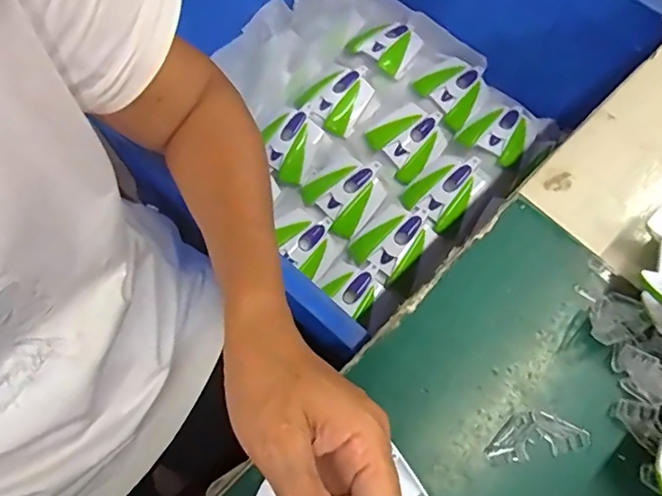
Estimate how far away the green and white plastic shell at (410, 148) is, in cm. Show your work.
Edge pixels: (387, 158), (441, 115)
Physical size ≈ 9.5 cm
Apparent size = √((441 − 387)² + (158 − 115)²) = 69 px
Focal length ≈ 530 px
Depth = focal length × physical size ÷ apparent size = 530 × 9.5 ÷ 69 = 73.0 cm
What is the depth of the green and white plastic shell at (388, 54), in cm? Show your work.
Edge pixels: (353, 38), (405, 69)
Physical size ≈ 8.8 cm
Apparent size = √((405 − 353)² + (69 − 38)²) = 61 px
Depth = focal length × physical size ÷ apparent size = 530 × 8.8 ÷ 61 = 76.5 cm
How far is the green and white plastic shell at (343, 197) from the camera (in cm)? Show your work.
Edge pixels: (324, 215), (379, 163)
Physical size ≈ 10.0 cm
Apparent size = √((379 − 324)² + (215 − 163)²) = 76 px
Depth = focal length × physical size ÷ apparent size = 530 × 10.0 ÷ 76 = 69.7 cm
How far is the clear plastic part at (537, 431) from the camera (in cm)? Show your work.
Edge pixels: (484, 452), (590, 433)
Physical size ≈ 7.0 cm
Apparent size = √((590 − 484)² + (452 − 433)²) = 108 px
Depth = focal length × physical size ÷ apparent size = 530 × 7.0 ÷ 108 = 34.4 cm
